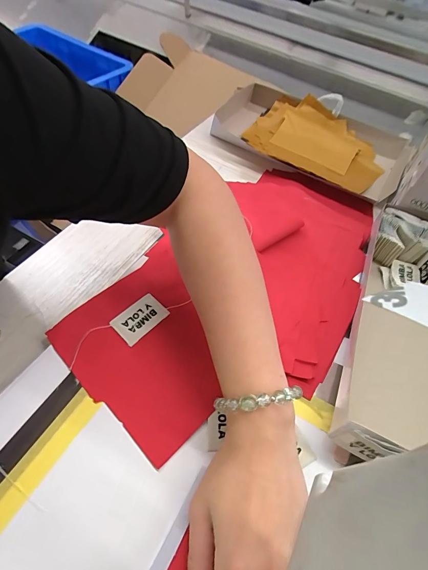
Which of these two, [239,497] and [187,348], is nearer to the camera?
[239,497]

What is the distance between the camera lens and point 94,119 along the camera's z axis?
193mm

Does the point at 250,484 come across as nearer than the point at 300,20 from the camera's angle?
Yes

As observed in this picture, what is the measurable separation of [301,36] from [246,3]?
0.706ft

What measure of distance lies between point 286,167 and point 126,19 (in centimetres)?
89.0

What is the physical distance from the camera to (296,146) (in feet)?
1.80

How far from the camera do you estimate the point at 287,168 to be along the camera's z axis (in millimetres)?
509

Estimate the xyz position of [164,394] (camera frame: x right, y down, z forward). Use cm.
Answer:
(-4.4, 9.7, 27.5)

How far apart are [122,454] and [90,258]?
221mm

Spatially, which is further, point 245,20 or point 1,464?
point 245,20

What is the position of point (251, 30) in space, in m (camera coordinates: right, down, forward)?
(0.115, -0.779, 0.956)

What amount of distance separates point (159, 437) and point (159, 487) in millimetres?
35

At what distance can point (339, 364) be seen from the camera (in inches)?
12.20

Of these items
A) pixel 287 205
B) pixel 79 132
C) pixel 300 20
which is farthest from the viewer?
pixel 300 20

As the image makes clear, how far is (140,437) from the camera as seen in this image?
255 mm

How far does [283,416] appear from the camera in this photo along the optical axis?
0.22 meters

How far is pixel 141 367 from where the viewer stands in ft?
0.94

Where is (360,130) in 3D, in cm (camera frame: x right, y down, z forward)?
(28.2, -29.8, 60.3)

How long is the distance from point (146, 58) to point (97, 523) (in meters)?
0.96

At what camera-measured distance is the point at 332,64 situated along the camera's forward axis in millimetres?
933

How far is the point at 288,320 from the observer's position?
333 millimetres

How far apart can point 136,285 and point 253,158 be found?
0.33 meters

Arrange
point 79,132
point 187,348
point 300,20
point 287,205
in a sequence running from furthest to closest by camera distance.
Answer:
point 300,20
point 287,205
point 187,348
point 79,132
